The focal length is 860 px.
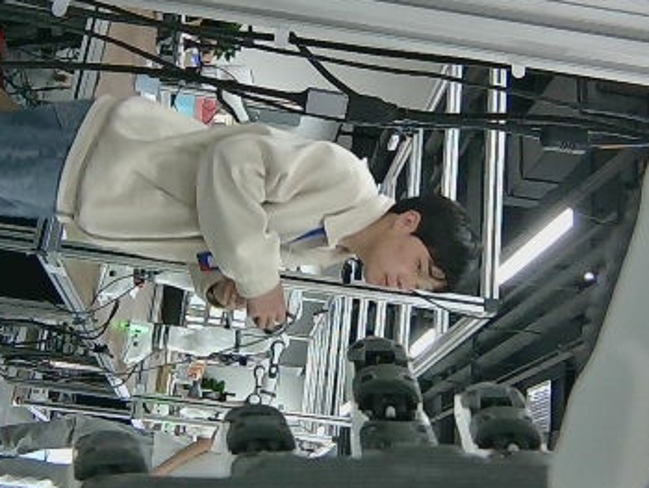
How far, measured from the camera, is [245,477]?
10.2cm

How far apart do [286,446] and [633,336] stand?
14.4 cm

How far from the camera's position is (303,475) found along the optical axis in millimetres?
102

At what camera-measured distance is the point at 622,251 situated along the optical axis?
0.09 meters

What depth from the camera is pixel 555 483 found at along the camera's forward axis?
8.6 centimetres

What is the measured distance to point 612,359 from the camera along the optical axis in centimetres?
8.1

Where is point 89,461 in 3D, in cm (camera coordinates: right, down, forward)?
(-5.1, 4.7, 18.6)

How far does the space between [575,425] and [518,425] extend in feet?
0.39

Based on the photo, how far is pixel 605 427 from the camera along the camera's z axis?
8.0cm

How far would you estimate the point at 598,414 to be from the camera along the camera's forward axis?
81 millimetres

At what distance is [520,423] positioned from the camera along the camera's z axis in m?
0.20

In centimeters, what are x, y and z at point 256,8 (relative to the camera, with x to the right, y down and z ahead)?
(-3.9, -13.6, 49.3)

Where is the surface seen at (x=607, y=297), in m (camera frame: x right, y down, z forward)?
(0.028, 0.005, 0.085)

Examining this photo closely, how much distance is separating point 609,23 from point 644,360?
475 millimetres

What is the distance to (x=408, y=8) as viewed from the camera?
1.624 ft
